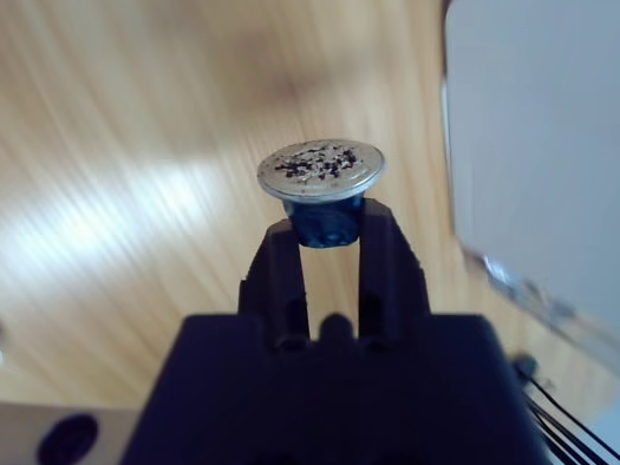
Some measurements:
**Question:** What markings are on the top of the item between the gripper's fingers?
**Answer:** Dark, irregular specks

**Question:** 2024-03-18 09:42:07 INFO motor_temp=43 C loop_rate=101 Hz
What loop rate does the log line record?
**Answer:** 101 Hz

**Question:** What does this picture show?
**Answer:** A dark gripper holds a small blue capsule with a silvery top above a wood-grain surface.

**Question:** In this picture, how far from the camera is the point at (575, 222), in cm? Leave out the unit.
**Answer:** 16.8

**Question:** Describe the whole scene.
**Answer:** A dark two-fingered gripper reaches up from the bottom of the view, holding a small blue capsule with a speckled silvery lid. Behind it is a blurry, light wood-grain surface with a bright glare on the left. A pale, flat-sided object stands on the right, with some thin dark wires near the bottom right corner.

